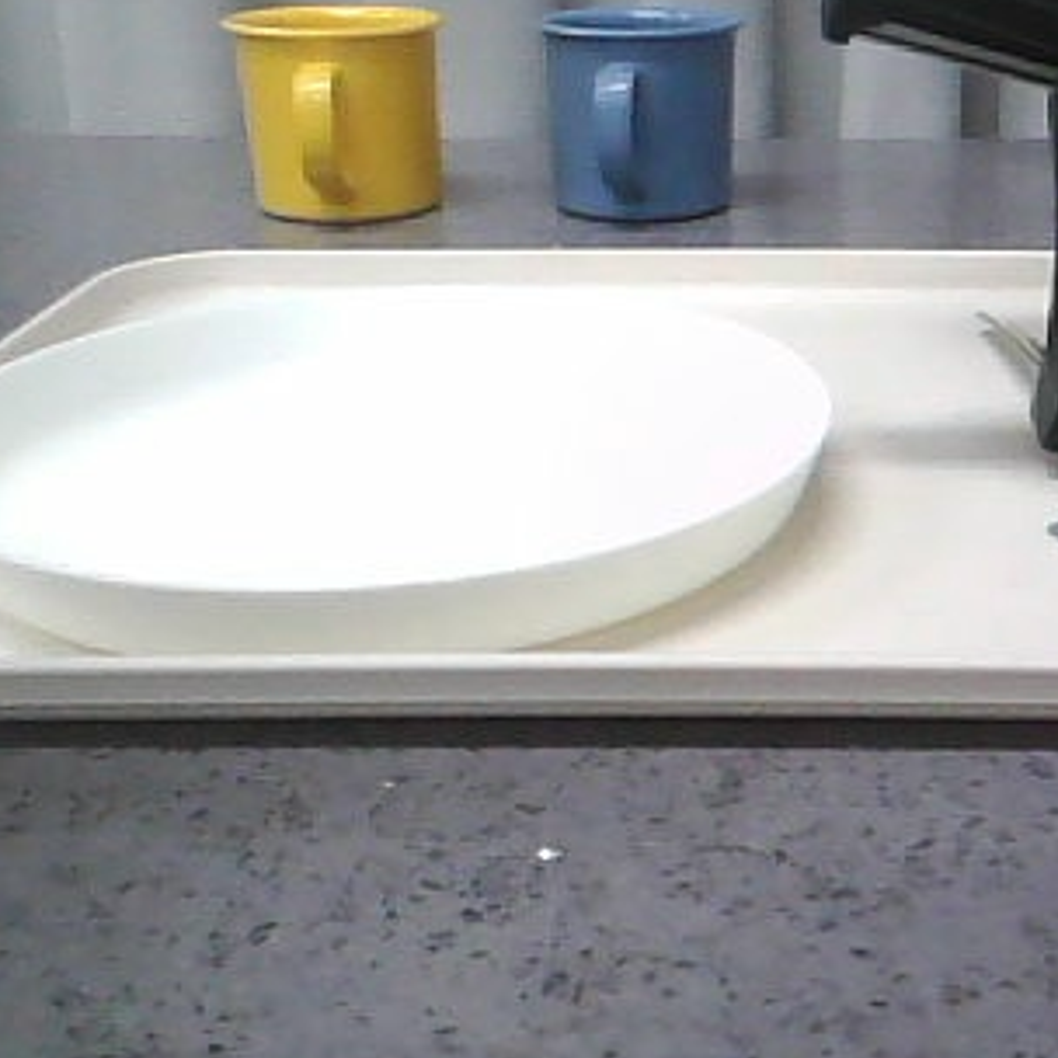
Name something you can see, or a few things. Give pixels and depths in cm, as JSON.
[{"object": "white round plate", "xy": [81, 461], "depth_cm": 38.1}, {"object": "yellow enamel mug", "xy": [342, 102], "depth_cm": 58.9}, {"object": "blue enamel mug", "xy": [642, 99], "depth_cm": 59.4}]
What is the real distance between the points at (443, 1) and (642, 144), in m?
0.205
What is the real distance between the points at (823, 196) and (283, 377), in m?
0.468
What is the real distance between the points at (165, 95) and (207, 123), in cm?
2.1
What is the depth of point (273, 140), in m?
0.602
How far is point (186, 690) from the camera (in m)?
0.267
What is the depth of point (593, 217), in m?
0.616
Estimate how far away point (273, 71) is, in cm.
59.2
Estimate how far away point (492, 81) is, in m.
0.767
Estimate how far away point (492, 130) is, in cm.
77.5
